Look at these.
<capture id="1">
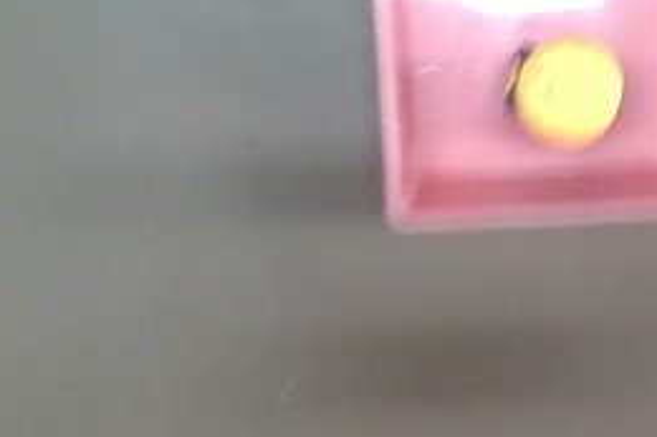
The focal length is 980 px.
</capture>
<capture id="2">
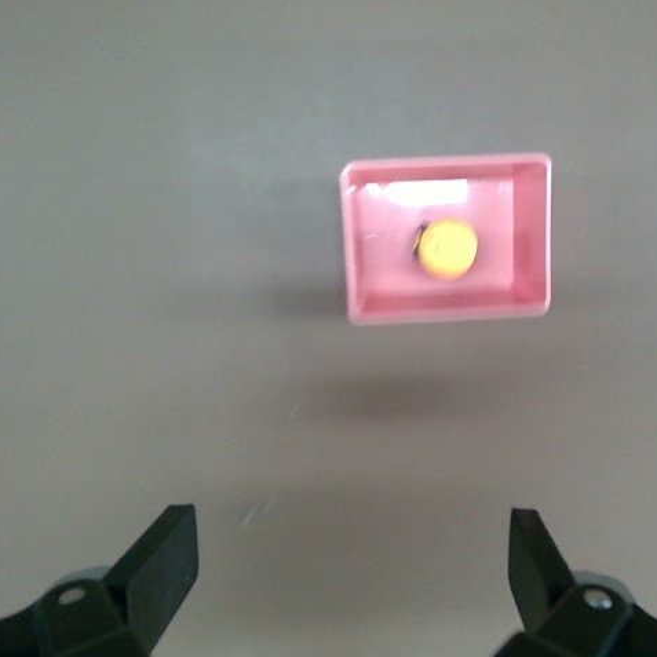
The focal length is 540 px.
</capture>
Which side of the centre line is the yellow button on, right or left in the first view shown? right
